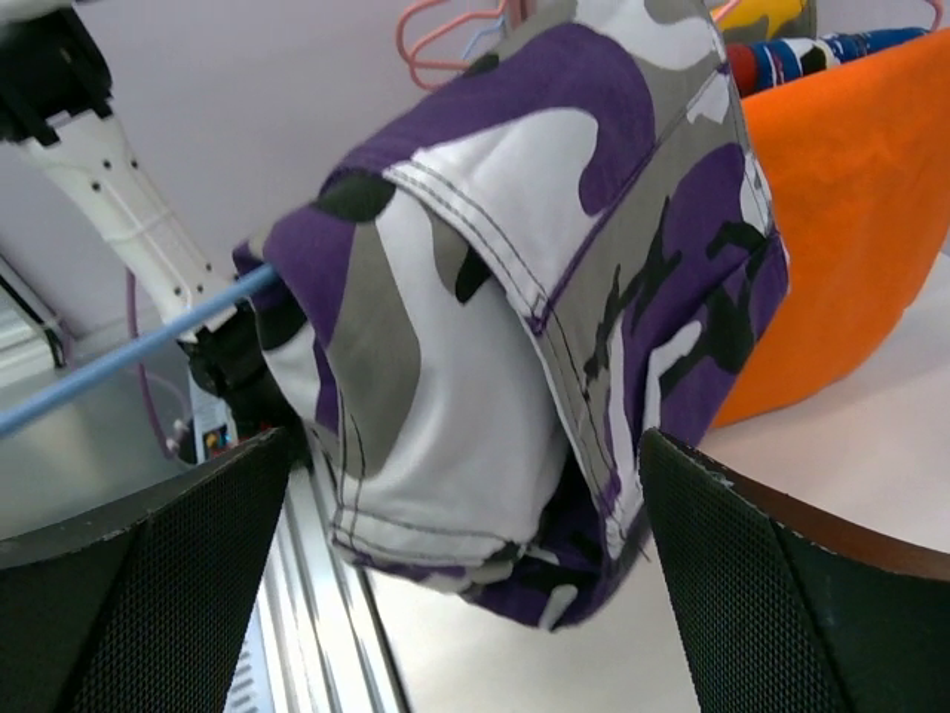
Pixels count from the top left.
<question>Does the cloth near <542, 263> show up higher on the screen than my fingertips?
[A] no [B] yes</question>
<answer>[B]</answer>
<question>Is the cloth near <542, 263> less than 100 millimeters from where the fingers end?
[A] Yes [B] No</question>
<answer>[A]</answer>
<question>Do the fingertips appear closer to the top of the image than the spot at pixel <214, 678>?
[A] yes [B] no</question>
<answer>[A]</answer>
